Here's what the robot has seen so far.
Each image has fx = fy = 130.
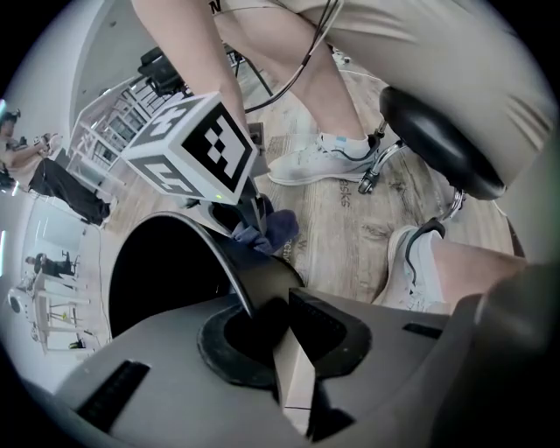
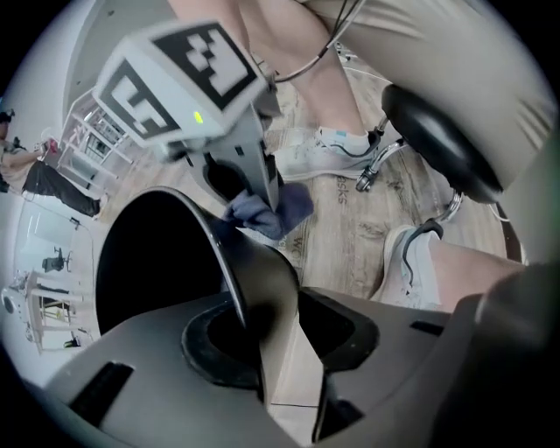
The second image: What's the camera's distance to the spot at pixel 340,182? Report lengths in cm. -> 33.4cm
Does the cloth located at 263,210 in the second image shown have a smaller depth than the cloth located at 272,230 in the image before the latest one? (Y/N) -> Y
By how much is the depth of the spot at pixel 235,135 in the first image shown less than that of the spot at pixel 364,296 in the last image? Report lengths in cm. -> 14.8cm
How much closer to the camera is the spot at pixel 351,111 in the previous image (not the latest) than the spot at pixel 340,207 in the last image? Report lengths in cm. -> 10.7cm
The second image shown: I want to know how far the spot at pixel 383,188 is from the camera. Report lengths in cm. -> 30.8cm
